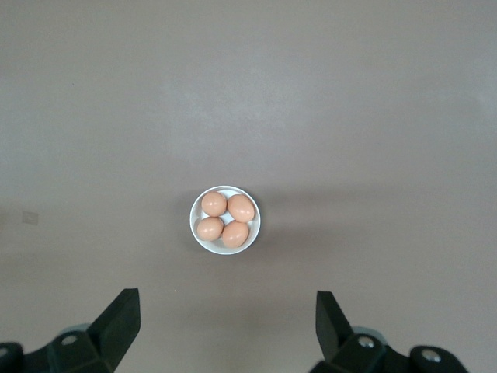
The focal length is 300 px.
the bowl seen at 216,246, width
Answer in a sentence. The true width of the bowl seen at 216,246 is 121 millimeters.
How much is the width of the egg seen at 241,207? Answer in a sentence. The physical width of the egg seen at 241,207 comes out to 39 millimeters.
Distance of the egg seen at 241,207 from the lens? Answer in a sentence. The depth at the egg seen at 241,207 is 503 millimeters.
